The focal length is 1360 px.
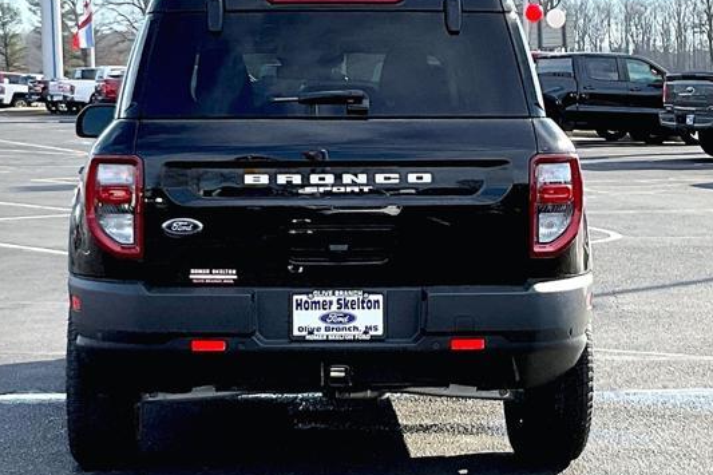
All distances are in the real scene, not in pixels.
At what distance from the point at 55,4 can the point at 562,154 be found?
2052 inches

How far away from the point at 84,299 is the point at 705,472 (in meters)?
2.53

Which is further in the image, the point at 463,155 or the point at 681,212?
the point at 681,212

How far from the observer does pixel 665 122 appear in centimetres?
2382

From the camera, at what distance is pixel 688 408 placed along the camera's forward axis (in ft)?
21.4

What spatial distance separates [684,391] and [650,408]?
0.44 m

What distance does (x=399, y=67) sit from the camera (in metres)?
5.08

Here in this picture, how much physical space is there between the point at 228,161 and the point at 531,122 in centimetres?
111

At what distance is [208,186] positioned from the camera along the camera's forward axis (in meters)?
4.72

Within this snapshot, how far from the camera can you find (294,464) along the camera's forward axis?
5.63 metres

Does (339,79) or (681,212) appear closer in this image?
(339,79)

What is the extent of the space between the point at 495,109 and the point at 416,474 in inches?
60.2

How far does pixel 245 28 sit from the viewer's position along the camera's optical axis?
508 cm

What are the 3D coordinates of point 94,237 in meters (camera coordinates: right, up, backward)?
(-0.92, 0.00, -4.76)

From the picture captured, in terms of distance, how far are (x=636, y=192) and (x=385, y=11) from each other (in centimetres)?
1353

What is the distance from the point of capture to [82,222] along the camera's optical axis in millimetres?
4884

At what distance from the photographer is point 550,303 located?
477 centimetres

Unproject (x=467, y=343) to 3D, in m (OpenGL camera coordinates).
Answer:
(0.39, -0.37, -4.74)

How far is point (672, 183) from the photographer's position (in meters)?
19.3

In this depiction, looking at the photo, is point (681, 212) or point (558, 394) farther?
point (681, 212)

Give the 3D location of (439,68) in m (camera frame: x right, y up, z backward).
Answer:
(0.31, 0.63, -5.05)
